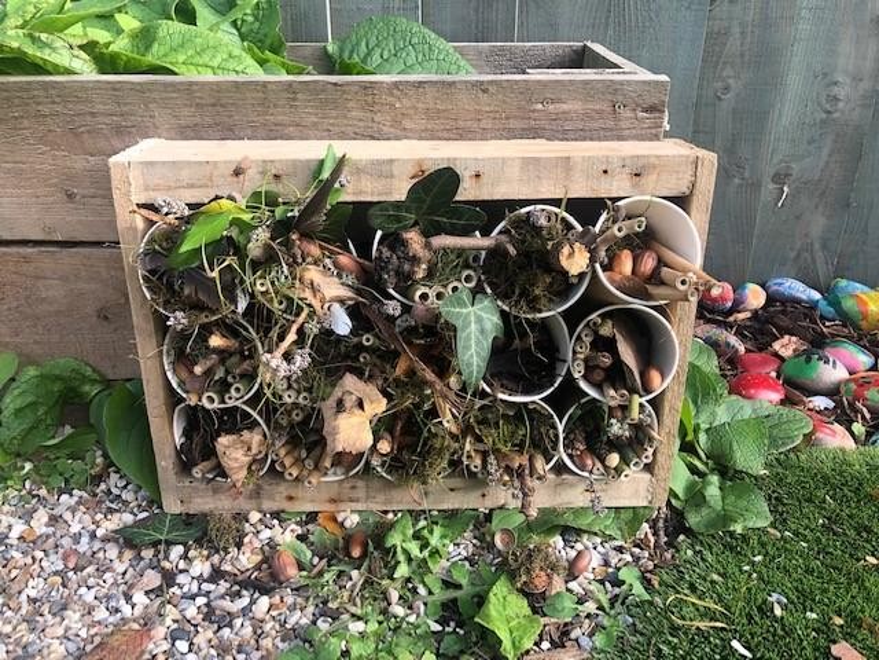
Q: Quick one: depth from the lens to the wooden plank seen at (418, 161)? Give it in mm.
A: Around 960 mm.
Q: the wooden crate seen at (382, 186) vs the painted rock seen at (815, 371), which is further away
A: The painted rock.
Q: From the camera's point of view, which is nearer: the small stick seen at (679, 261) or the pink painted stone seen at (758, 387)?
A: The small stick.
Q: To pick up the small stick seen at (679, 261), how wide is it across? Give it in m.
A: Around 0.01 m.
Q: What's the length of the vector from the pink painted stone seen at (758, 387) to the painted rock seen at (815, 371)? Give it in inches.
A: Around 4 in.
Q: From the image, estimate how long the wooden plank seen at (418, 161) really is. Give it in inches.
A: Around 18 in.
